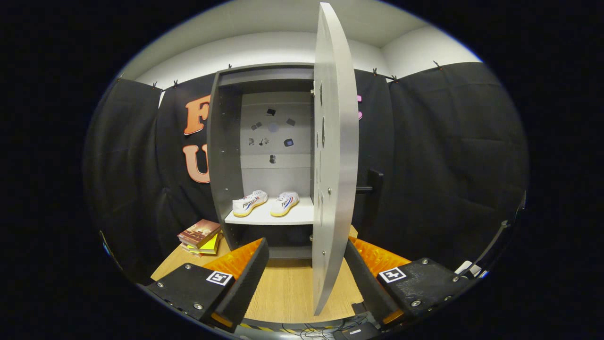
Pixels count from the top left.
- What's the depth of the shelf near column 302, row 218 in this frame, in centimeters?
- 52.8 centimetres.
- Estimate depth: the shoe cabinet near column 225, row 156. Measure in centimeters.
- 52.8 centimetres.
- Now determine: the point at column 303, row 112 or the point at column 198, row 163, which is farther from the camera?
- The point at column 198, row 163.
- Report the depth value at the point at column 214, row 254. Measure in centimeters.
- 61.6 centimetres.
- Estimate the camera's range to the point at column 252, row 131. Measure in centimeters.
- 69.6 centimetres.
- depth of the point at column 389, row 159
Measure in centimeters.
- 97.6 centimetres.
- Where along the depth axis is the point at column 333, row 290, counting from the camera, in centimeters?
- 43.4 centimetres.
- Looking at this photo, what's the depth of the point at column 246, row 263, in centimeters?
- 9.4 centimetres.
